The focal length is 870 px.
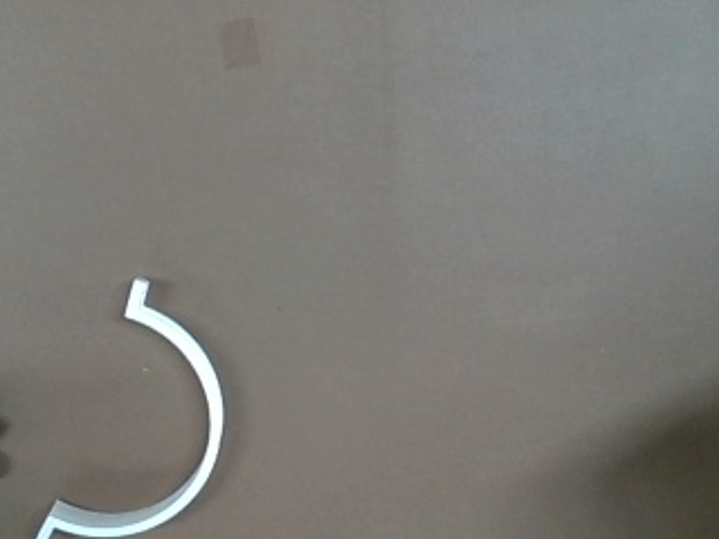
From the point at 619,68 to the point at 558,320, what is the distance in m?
0.17

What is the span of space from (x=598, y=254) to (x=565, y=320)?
0.05m

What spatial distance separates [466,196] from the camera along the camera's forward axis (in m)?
0.59

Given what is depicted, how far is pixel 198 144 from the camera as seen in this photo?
0.57 m

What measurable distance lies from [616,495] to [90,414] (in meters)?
0.36

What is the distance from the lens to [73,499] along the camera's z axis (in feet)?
1.89

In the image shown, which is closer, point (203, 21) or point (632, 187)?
point (203, 21)

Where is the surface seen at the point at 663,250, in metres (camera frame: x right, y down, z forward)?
(0.197, -0.011, 0.606)

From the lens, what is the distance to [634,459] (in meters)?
0.61

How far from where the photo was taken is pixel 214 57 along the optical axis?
1.852ft

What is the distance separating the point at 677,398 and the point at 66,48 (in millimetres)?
468

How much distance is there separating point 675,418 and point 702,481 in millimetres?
49

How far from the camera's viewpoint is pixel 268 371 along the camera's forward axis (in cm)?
58.4

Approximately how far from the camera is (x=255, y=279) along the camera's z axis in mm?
578

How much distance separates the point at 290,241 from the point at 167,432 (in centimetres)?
15.5

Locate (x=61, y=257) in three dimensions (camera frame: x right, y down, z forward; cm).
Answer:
(-19.9, -0.9, 56.3)

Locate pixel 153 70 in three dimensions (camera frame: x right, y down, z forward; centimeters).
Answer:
(-13.4, -12.9, 56.1)

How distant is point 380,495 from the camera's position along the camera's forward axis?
599 millimetres

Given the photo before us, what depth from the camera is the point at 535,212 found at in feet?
1.95
